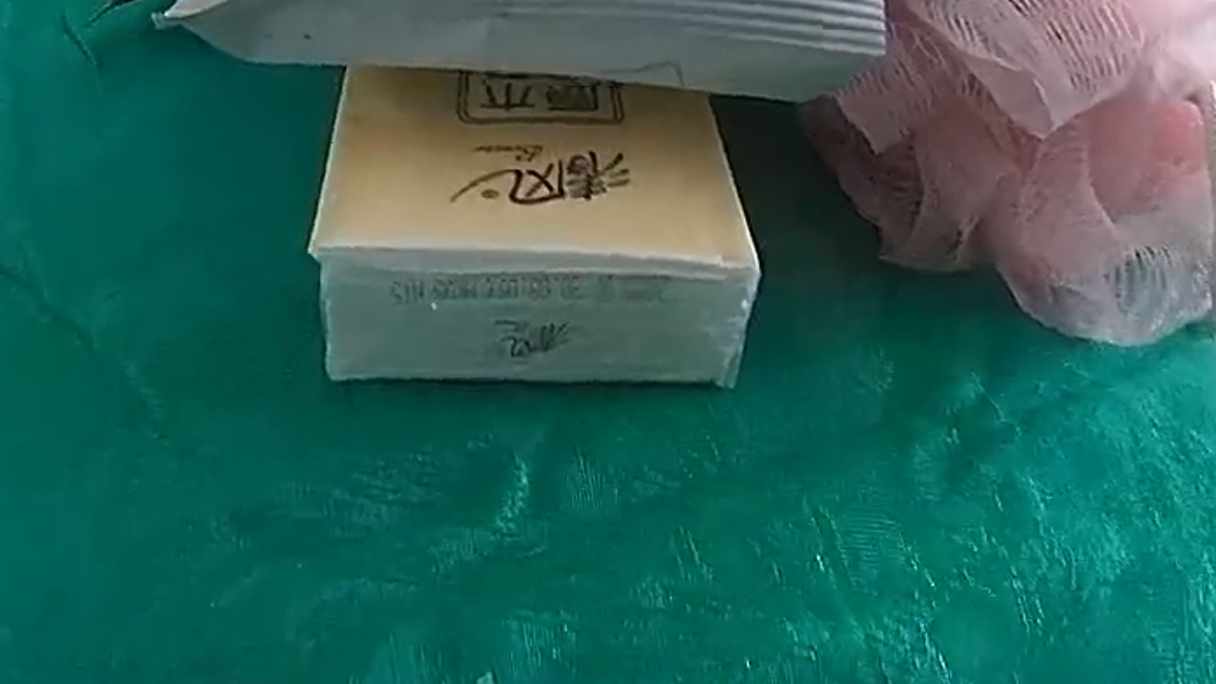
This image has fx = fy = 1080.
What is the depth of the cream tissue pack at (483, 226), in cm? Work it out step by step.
Real size ≈ 5.4 cm
Endpoints: (314, 224), (749, 231)
Apparent size = sqrt((749 - 314)^2 + (231 - 224)^2) = 435 px
Depth = focal length * real size / apparent size = 1080 * 5.4 / 435 = 13.4 cm
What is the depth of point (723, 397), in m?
0.144
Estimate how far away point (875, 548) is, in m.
0.131
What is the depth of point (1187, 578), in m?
0.128
